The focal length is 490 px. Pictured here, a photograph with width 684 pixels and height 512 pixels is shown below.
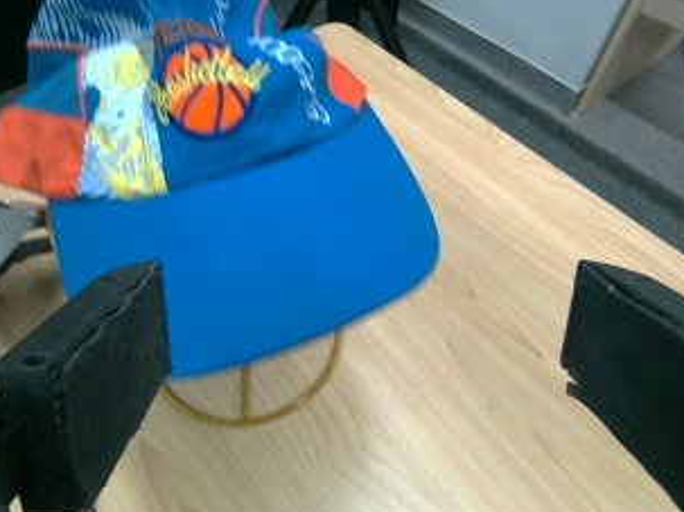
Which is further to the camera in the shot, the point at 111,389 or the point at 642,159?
the point at 642,159

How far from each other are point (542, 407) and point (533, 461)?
4.2cm

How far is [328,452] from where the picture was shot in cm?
34.9

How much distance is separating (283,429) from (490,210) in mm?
284

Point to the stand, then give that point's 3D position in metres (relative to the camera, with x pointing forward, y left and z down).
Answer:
(242,407), at (0.363, 0.074, 0.112)

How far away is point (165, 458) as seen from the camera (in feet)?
1.118

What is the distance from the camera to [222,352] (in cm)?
14.7

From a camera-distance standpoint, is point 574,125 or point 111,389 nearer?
point 111,389

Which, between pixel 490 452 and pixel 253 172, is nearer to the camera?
pixel 253 172

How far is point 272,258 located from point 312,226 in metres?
0.019

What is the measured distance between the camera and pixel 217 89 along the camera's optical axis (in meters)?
0.171

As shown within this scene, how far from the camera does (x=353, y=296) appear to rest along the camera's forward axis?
0.520 ft

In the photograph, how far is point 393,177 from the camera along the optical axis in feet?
0.663

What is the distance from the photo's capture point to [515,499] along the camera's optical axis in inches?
13.24

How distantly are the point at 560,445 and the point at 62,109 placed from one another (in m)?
0.374

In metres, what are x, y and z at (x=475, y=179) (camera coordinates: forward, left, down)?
(0.509, -0.137, -0.079)

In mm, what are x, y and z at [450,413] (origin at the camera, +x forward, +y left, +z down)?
(368, -80, 117)

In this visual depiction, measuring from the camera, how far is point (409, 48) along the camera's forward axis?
1703mm
